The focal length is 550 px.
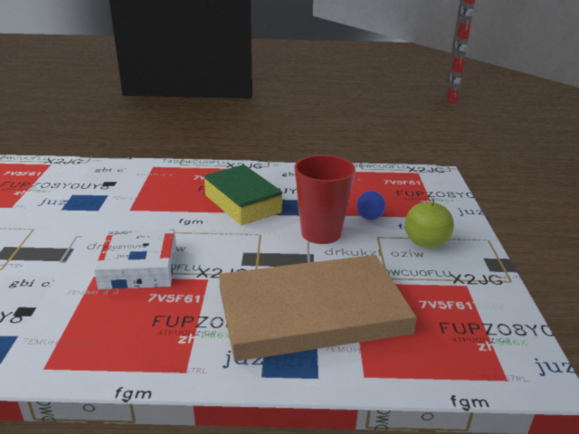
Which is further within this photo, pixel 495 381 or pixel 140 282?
pixel 140 282

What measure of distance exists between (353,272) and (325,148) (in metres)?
2.302

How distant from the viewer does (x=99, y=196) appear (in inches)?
31.56

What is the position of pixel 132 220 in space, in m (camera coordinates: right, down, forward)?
(-0.213, 0.004, 0.746)

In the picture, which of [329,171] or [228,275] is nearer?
[228,275]

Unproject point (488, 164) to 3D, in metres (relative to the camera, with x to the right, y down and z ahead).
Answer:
(0.993, -0.265, 2.741)

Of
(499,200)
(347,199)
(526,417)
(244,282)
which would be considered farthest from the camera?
(499,200)

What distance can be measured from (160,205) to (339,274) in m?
0.306

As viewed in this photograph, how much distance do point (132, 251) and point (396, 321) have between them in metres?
0.306

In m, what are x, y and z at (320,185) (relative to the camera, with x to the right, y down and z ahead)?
(0.037, -0.037, 0.648)

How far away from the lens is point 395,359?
0.529 m

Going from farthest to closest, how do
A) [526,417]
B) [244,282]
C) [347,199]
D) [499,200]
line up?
[499,200] → [347,199] → [244,282] → [526,417]

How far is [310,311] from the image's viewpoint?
1.814 feet

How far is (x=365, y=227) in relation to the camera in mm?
740

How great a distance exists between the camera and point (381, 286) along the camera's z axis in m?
0.591

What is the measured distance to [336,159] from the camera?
704mm

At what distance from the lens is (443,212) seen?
673 millimetres

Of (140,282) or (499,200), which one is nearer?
(140,282)

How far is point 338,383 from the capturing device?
502 millimetres

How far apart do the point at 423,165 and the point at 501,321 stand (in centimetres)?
38.7

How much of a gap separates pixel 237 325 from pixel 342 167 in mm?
267

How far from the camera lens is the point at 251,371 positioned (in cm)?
51.3

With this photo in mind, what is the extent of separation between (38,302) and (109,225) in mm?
164
